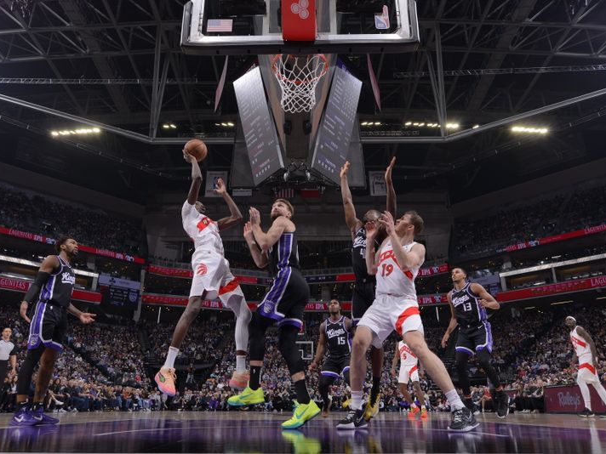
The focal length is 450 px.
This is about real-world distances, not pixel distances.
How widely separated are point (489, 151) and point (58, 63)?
23407 mm

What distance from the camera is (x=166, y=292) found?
3565cm

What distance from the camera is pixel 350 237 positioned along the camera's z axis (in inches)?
1289

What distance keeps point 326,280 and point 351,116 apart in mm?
21075

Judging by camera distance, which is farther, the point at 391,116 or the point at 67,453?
the point at 391,116

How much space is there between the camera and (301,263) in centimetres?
3907

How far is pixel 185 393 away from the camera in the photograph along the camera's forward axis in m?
19.4

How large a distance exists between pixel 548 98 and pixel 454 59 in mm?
7245

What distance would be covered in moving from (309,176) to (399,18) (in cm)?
762

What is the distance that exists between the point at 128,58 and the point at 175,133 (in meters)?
6.53

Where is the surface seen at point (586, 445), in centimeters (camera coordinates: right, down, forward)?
(190, 147, 304)

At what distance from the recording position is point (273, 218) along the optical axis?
16.1ft

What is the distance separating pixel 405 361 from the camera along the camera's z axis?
31.8ft

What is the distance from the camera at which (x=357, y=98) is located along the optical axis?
1364cm

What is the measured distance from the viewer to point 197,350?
27286 mm

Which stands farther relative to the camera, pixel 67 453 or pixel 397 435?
pixel 397 435

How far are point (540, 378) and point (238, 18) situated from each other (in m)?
18.1

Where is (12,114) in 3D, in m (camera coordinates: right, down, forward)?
(-16.02, -6.21, 24.14)

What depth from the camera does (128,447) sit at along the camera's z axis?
276 centimetres

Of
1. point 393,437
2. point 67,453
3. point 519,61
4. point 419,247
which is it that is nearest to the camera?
point 67,453

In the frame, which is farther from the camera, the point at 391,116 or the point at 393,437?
the point at 391,116

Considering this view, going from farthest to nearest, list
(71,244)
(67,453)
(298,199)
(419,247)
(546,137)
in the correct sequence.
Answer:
(298,199), (546,137), (71,244), (419,247), (67,453)

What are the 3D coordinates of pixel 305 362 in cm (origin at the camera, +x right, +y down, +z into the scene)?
(17, 807, 2651)
